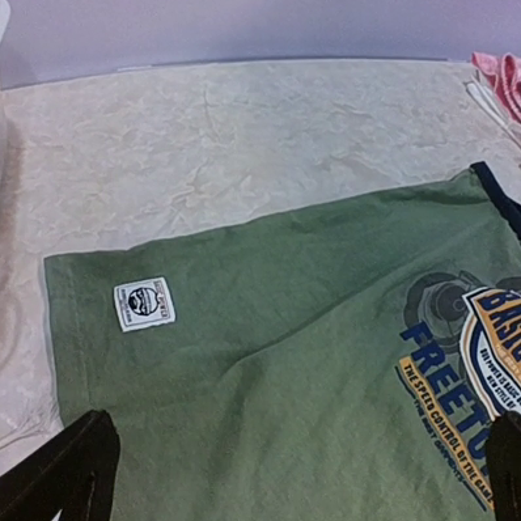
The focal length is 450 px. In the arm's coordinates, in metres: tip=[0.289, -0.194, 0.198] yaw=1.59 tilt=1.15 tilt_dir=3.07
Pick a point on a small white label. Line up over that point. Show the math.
Small white label: pixel (142, 303)
Where the gripper would land: (236, 499)
Error right in the picture ≈ -0.081 m
Error up in the picture ≈ 0.134 m
Picture right, in the arm's axes = (cos(yaw), sin(yaw)) = (cos(1.59), sin(1.59)) = (-0.019, 1.000)
Picture up, in the arm's axes = (-sin(yaw), cos(yaw)) = (-1.000, -0.019)
Move = error right × picture right + error up × picture up = -0.081 × (-0.019, 1.000) + 0.134 × (-1.000, -0.019) = (-0.132, -0.084) m
Goal = tip + move = (0.289, -0.194) + (-0.132, -0.084) = (0.157, -0.278) m
Distance to move = √((-0.132)² + (-0.084)²) = 0.156 m
Lined up already (within 0.02 m)? 0.156 ≥ 0.02, so no
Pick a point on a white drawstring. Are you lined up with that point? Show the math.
White drawstring: pixel (34, 424)
Where the gripper would land: (236, 499)
Error right in the picture ≈ -0.138 m
Error up in the picture ≈ 0.028 m
Picture right, in the arm's axes = (cos(yaw), sin(yaw)) = (cos(1.59), sin(1.59)) = (-0.019, 1.000)
Picture up, in the arm's axes = (-sin(yaw), cos(yaw)) = (-1.000, -0.019)
Move = error right × picture right + error up × picture up = -0.138 × (-0.019, 1.000) + 0.028 × (-1.000, -0.019) = (-0.025, -0.139) m
Goal = tip + move = (0.289, -0.194) + (-0.025, -0.139) = (0.264, -0.333) m
Distance to move = √((-0.025)² + (-0.139)²) = 0.141 m
Lined up (within 0.02 m)? 0.141 ≥ 0.02, so no
